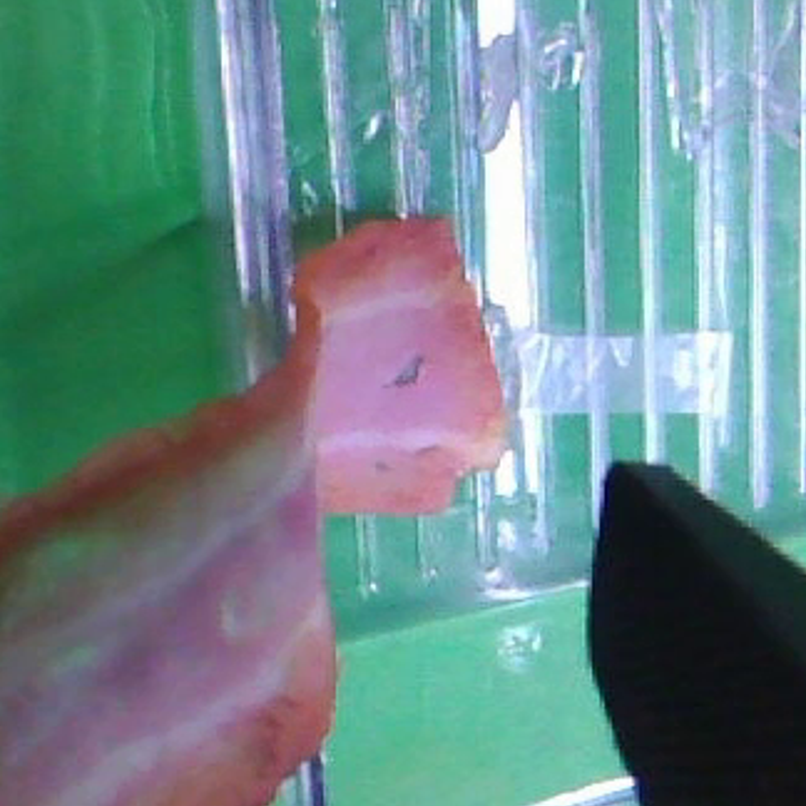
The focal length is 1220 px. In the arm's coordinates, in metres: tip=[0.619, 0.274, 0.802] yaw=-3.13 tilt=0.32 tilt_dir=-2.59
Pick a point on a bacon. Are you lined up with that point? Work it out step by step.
Bacon: pixel (118, 660)
Where the gripper would land: (267, 552)
Error right in the picture ≈ -0.017 m
Error up in the picture ≈ -0.002 m
Picture right, in the arm's axes = (cos(yaw), sin(yaw)) = (cos(-3.13), sin(-3.13)) = (-1.000, -0.012)
Picture up, in the arm's axes = (-sin(yaw), cos(yaw)) = (0.012, -1.000)
Move = error right · picture right + error up · picture up = -0.017 · (-1.000, -0.012) + (-0.002) · (0.012, -1.000) = (0.017, 0.002) m
Target = tip + move = (0.619, 0.274) + (0.017, 0.002) = (0.636, 0.276) m
Distance to move = √(0.017² + 0.002²) = 0.017 m
Lined up (within 0.02 m)? 0.017 < 0.02, so yes
